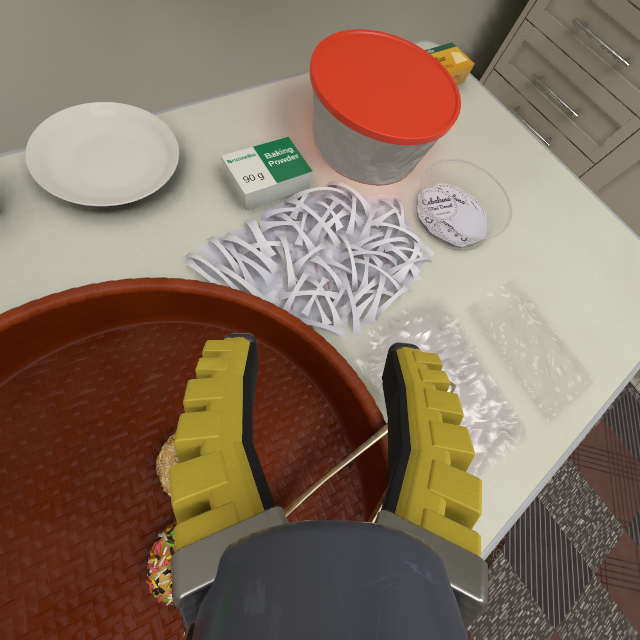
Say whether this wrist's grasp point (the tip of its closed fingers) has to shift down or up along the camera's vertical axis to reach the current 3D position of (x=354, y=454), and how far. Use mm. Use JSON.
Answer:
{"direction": "down", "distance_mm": 83}

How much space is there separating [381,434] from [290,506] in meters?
0.089

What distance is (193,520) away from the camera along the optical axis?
64 millimetres

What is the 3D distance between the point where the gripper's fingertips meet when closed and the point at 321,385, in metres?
0.191

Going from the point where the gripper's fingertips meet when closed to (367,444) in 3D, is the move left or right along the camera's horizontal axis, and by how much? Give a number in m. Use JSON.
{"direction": "right", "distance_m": 0.037}

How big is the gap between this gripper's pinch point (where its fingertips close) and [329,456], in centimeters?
19.7

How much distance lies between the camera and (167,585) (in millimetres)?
220

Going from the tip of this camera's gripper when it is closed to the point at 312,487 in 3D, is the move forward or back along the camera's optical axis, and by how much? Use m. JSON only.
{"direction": "forward", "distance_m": 0.123}

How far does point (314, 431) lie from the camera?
0.964ft

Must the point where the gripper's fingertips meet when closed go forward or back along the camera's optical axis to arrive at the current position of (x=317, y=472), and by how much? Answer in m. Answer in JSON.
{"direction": "forward", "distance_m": 0.161}

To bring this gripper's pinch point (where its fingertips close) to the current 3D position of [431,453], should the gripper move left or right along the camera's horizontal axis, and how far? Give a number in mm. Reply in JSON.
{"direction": "right", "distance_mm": 29}

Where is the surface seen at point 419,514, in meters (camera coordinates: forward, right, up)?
(0.069, 0.022, -0.043)

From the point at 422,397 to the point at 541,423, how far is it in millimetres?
333

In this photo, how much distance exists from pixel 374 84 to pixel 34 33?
1.852 ft

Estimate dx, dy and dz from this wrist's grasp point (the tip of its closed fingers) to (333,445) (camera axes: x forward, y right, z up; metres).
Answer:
(0.172, 0.012, -0.095)

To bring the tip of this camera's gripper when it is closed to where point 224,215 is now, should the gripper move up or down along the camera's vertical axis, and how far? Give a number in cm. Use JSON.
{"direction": "up", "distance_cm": 14.6}

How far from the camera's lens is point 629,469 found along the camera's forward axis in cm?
113.0

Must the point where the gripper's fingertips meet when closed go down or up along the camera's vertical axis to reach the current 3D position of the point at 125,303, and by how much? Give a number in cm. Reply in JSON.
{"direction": "up", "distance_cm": 3.8}

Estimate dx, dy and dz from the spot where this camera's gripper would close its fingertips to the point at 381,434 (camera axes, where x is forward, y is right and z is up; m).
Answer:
(0.127, 0.048, -0.068)

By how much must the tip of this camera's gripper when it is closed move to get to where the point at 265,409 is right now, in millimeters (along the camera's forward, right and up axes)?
(172, -52, -61)
